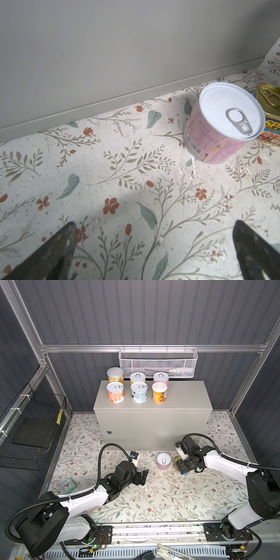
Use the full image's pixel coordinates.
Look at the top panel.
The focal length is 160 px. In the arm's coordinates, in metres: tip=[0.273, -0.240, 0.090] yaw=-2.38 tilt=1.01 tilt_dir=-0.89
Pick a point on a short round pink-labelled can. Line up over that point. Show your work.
Short round pink-labelled can: pixel (227, 113)
Where the gripper would land: (143, 235)
Offset right in the picture ≈ 0.084 m
Offset up in the picture ≈ 0.104 m
Picture right, in the arm's axes = (cos(yaw), sin(yaw)) = (cos(-2.38), sin(-2.38)) = (-0.724, -0.690)
Picture up, in the arm's axes = (-sin(yaw), cos(yaw)) = (0.690, -0.724)
Move = offset right · picture right + offset up · picture up = 0.084 · (-0.724, -0.690) + 0.104 · (0.690, -0.724) = (0.011, -0.133) m
Target = tip + move = (0.273, -0.240) + (0.011, -0.133) = (0.284, -0.373) m
Distance to move = √(0.011² + (-0.133)²) = 0.133 m
Lined up already (within 0.02 m)? 0.133 ≥ 0.02, so no
